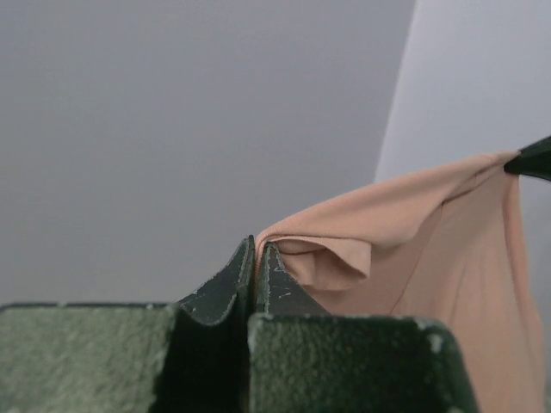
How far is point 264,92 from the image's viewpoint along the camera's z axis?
0.601 meters

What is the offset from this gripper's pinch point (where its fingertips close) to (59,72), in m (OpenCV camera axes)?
(-0.259, -0.186, 0.263)

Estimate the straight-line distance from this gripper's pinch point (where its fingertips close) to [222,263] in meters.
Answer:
0.593

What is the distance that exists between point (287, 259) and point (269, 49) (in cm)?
51.5

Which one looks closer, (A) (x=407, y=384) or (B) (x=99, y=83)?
(A) (x=407, y=384)

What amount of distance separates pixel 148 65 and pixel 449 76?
1.946 ft

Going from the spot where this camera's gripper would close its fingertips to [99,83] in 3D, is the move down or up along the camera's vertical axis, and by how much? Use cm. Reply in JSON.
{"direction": "up", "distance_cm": 18.4}

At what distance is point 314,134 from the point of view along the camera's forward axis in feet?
2.360

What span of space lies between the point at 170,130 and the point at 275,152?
0.730 ft

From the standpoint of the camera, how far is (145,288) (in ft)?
2.059

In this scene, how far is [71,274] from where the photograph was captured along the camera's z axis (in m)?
0.526

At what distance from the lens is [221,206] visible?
652 mm

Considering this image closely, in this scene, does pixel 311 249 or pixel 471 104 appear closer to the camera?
pixel 311 249

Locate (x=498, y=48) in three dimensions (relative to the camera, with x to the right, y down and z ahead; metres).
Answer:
(0.414, -0.295, 0.614)

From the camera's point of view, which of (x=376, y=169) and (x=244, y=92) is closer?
(x=244, y=92)

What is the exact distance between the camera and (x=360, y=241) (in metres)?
0.169

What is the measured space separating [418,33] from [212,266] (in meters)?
0.669

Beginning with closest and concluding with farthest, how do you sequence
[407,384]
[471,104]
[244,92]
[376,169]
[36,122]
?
[407,384] → [36,122] → [244,92] → [471,104] → [376,169]

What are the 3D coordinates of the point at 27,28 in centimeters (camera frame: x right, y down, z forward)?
(-27.9, -20.4, 37.8)

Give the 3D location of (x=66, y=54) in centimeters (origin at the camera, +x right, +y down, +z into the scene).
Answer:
(-25.4, -18.9, 40.8)

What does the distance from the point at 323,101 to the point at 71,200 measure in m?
0.495

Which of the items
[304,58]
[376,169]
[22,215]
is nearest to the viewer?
[22,215]

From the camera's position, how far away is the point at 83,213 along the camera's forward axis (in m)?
0.497

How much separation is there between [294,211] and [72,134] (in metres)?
0.478

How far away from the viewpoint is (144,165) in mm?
521

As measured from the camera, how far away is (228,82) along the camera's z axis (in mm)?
552

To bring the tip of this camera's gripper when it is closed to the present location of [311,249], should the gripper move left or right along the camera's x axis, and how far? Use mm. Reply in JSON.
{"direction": "right", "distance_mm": 23}
